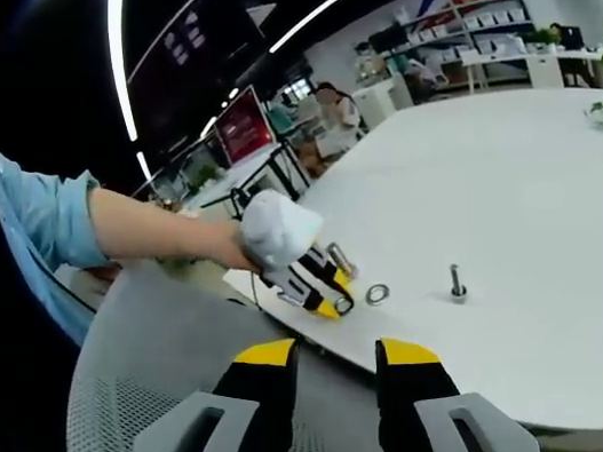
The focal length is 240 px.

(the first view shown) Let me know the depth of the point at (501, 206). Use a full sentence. The point at (501, 206) has a depth from the camera of 297 millimeters.
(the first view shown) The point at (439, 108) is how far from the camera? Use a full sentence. Looking through the camera, the point at (439, 108) is about 862 millimeters away.
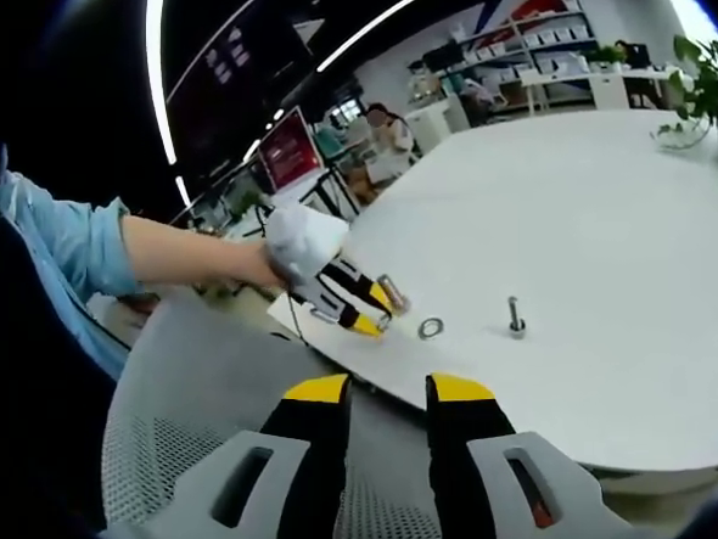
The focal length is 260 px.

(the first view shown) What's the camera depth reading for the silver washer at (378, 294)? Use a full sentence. In camera coordinates, the silver washer at (378, 294) has a depth of 326 millimeters.
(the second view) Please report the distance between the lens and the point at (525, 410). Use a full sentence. The distance between the camera and the point at (525, 410) comes out to 183 millimeters.
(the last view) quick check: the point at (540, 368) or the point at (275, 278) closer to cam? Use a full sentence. From the camera's viewpoint, the closer of the point at (540, 368) and the point at (275, 278) is the point at (540, 368).
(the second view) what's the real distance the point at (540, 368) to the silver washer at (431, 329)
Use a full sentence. The point at (540, 368) and the silver washer at (431, 329) sit about 159 millimeters from each other.
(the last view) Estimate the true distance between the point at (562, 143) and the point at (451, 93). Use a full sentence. The actual distance between the point at (562, 143) and the point at (451, 93) is close to 3761 millimeters.
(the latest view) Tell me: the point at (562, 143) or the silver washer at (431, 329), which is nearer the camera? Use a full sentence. Of the point at (562, 143) and the silver washer at (431, 329), the one in front from the camera's view is the silver washer at (431, 329).
